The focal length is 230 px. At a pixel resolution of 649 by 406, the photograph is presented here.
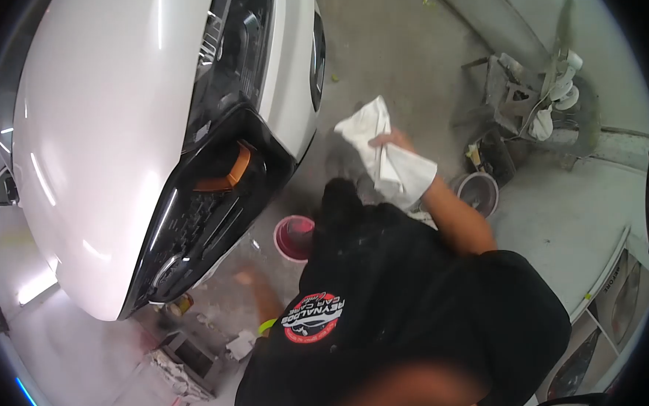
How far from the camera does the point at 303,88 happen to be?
50.6 centimetres

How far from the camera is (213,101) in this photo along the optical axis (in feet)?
1.013

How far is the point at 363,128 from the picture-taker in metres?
0.426

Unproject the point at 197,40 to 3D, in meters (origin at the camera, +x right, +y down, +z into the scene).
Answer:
(-0.179, -0.233, 0.223)

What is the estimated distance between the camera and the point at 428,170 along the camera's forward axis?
1.253ft

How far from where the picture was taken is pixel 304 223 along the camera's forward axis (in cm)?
138.5

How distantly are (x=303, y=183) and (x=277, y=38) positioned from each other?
3.453 ft

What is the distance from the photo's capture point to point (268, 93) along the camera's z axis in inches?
16.26

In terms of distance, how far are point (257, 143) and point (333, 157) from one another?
2.722 ft

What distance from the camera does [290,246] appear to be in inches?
52.29

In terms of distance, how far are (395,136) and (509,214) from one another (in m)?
0.995

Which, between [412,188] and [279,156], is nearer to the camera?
[412,188]

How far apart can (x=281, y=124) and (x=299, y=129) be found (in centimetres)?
5.7

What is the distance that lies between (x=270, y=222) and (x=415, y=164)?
129.6 cm

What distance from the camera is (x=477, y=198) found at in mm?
1068

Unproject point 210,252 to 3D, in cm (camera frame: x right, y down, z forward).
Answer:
(-38.2, 16.5, 67.8)

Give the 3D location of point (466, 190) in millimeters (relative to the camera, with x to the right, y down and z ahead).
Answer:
(794, -71, 1085)

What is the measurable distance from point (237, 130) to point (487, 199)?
49.34 inches

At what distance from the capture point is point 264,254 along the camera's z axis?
1619 mm
